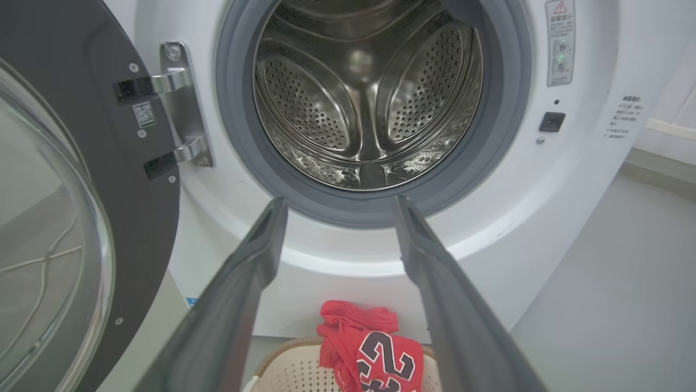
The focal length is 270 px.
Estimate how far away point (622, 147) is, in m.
0.288
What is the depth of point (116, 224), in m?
0.244
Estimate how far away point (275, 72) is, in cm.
65.4
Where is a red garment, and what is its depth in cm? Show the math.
Location: (373, 358)
Edges: (321, 346), (421, 346)
Size in pixels = 421 - 321 = 100 px
True size ~ 15.3 cm
Distance = focal length * true size / size in pixels = 270 * 15.3 / 100 = 41.3 cm
